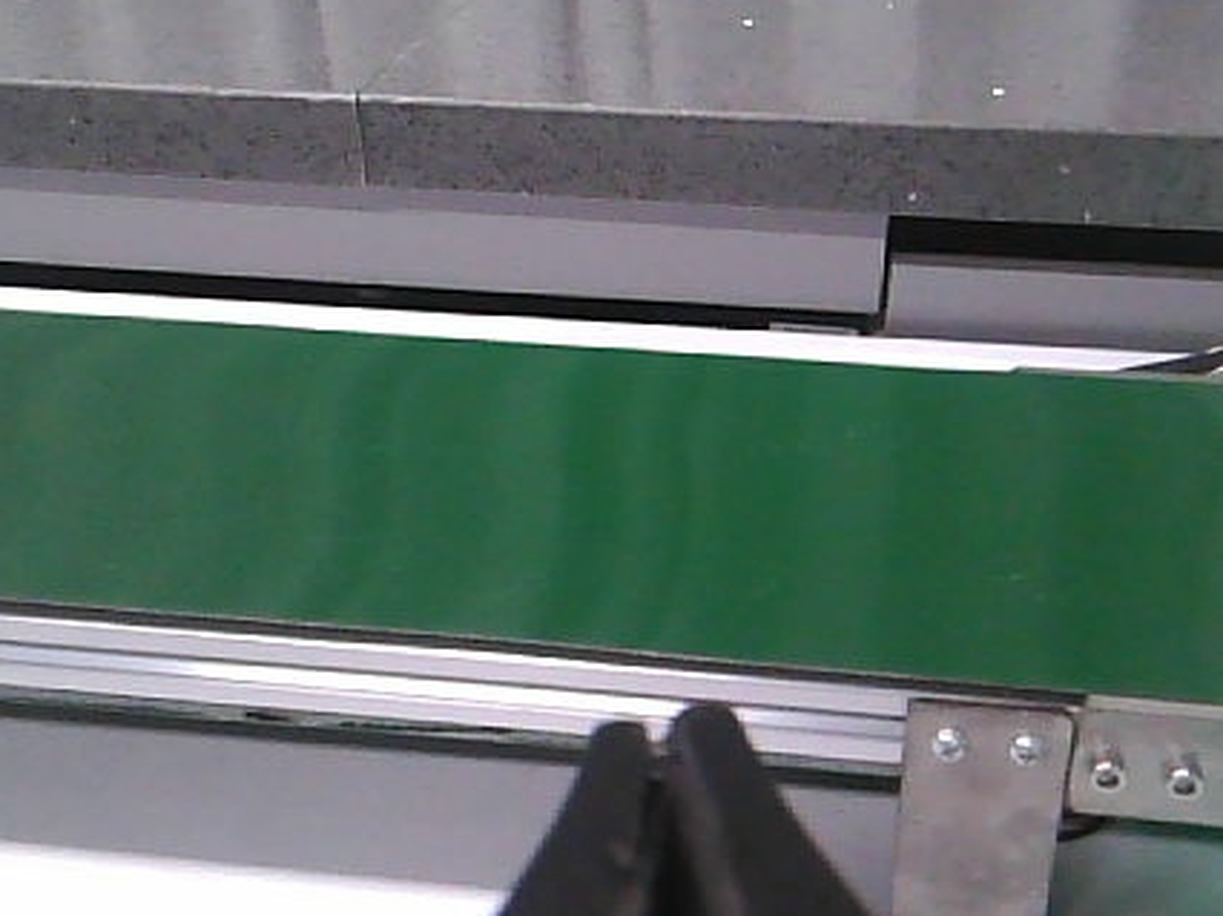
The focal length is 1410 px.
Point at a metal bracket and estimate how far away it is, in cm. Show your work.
Position in the image: (983, 762)
Opposite edges: (901, 820), (1055, 832)
Size in the image = √((1055 - 901)² + (832 - 820)²) = 154 px
True size ≈ 3.3 cm
Depth = focal length × true size / size in the image = 1410 × 3.3 / 154 = 30.2 cm
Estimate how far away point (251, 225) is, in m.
0.63
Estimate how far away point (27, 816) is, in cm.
36.1
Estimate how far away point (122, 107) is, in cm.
60.3
